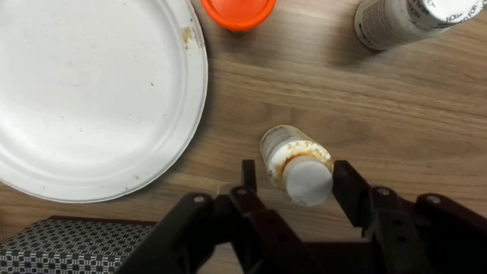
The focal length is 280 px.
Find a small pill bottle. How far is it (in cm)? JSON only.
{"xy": [298, 162], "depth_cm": 15.5}
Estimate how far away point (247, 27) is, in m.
0.18
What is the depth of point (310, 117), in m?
0.24
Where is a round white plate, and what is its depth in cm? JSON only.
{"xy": [104, 67], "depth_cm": 23.4}
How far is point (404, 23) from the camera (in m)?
0.17
